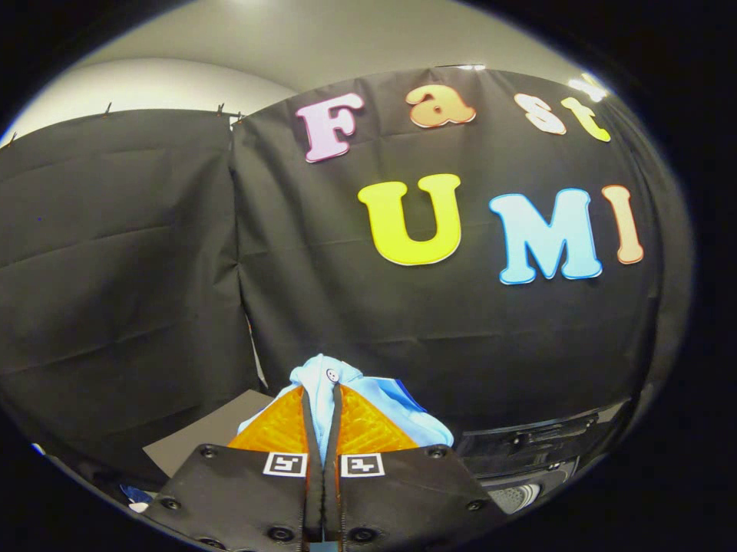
What's the distance to point column 420, row 198 from the camera position? roughly 0.732 m
how far between point column 480, row 427 and point column 160, row 234 roughly 1.419 m
Is point column 423, row 382 nearer than 1 m to the camera or not? Yes or no? yes
Depth to point column 331, row 146, please. roughly 0.744 m
Find the distance between point column 160, row 234 and the camera. roughly 0.559 m
